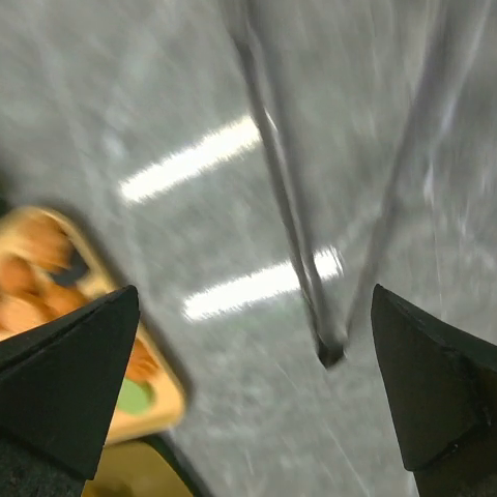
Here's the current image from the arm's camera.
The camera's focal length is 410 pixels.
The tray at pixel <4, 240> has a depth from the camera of 34.9 centimetres.
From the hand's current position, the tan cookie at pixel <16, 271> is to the left.
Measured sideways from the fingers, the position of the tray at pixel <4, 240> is 22.3 centimetres to the left.
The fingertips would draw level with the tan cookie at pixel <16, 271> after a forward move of 12.6 centimetres.
